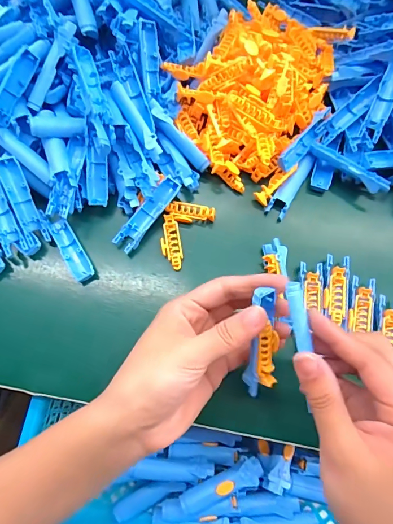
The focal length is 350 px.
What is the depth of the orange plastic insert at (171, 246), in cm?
31.4
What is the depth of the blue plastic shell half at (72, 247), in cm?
31.5
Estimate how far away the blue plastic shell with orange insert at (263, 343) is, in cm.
23.4
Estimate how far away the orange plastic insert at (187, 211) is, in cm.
32.1
